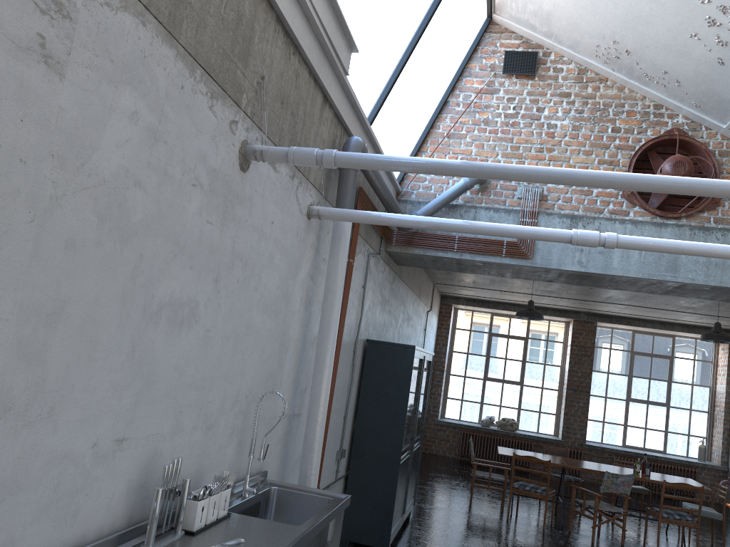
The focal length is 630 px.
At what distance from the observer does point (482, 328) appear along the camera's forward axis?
647 inches

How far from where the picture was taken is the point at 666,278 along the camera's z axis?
7.14 m

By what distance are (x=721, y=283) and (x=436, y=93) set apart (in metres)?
3.92

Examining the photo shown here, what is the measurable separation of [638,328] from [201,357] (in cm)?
1411

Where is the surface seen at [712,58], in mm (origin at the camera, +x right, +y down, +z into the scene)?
(3466, -2144, 6305)

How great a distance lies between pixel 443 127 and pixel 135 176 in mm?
6035

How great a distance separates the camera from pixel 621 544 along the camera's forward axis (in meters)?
8.94

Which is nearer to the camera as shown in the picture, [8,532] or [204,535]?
[8,532]

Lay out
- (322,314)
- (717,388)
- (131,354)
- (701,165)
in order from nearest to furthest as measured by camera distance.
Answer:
(131,354), (322,314), (701,165), (717,388)

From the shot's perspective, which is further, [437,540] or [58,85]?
[437,540]

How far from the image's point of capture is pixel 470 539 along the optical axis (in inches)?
317

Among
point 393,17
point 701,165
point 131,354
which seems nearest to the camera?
point 131,354

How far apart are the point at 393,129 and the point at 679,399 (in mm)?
11949

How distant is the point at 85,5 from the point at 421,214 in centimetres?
569

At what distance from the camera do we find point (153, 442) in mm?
2885

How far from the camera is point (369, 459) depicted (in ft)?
22.8

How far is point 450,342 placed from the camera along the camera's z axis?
1642 centimetres

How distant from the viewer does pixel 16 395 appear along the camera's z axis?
2.02m

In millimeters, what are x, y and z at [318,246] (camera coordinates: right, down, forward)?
(-373, -214, 5056)

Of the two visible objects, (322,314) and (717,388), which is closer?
(322,314)

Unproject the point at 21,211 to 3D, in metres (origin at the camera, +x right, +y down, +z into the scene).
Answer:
(-1.06, -0.19, 1.95)

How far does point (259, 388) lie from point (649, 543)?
7777 millimetres

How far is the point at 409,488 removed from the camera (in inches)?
325
